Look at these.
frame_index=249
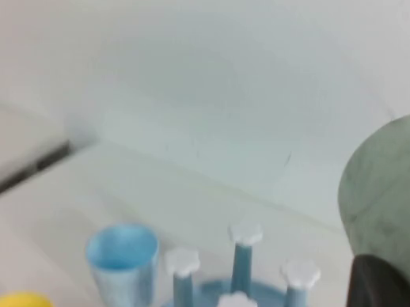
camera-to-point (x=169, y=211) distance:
0.695 metres
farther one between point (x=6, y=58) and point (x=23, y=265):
Point (x=6, y=58)
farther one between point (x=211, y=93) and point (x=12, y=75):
Point (x=12, y=75)
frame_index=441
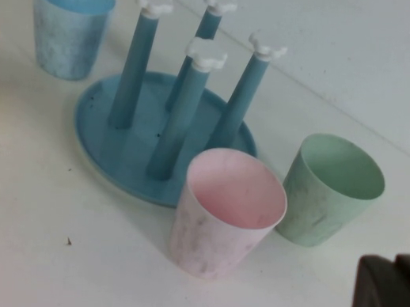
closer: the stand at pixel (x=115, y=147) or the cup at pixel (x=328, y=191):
The cup
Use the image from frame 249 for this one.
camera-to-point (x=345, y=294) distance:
0.564 metres
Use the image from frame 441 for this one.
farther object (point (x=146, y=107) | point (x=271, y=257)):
Point (x=146, y=107)
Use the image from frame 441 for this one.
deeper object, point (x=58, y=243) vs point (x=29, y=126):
Point (x=29, y=126)
